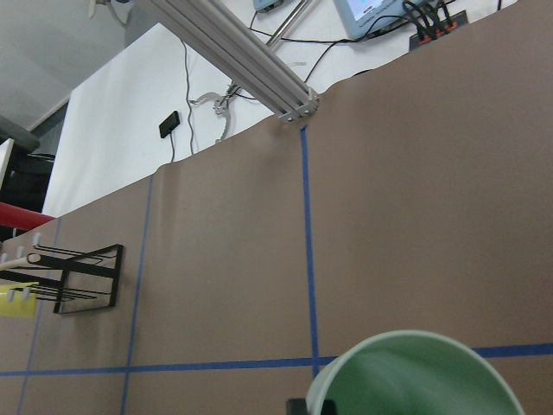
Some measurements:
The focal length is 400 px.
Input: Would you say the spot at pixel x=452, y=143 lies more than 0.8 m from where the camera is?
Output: no
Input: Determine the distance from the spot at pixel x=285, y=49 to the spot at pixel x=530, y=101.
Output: 0.477 m
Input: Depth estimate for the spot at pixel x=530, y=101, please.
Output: 0.448 m
